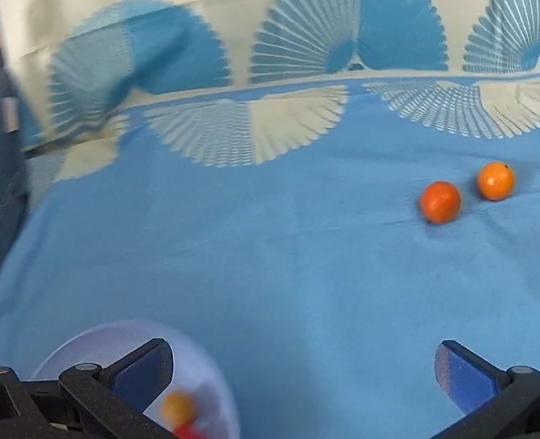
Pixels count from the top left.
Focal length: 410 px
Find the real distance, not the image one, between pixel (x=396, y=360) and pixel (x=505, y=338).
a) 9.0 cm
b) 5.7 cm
a
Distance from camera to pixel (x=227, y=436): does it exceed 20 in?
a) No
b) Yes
a
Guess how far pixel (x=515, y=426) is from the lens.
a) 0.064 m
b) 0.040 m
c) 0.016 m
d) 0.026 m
a
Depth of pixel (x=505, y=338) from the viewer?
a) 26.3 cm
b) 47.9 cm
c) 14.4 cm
a
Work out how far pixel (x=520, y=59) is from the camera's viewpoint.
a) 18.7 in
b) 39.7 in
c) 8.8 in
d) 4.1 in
a
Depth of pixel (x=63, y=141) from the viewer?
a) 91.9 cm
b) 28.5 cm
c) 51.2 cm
c
